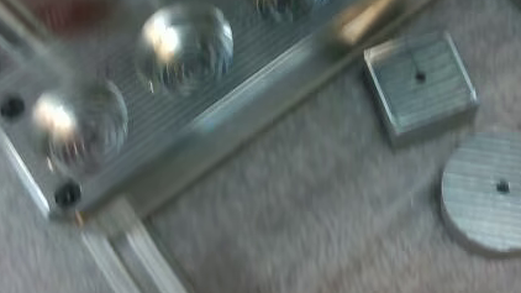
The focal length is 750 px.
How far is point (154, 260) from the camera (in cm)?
31.7
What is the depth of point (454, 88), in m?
0.320
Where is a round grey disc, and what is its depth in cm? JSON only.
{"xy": [503, 183], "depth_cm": 30.6}
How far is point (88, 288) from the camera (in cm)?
33.9
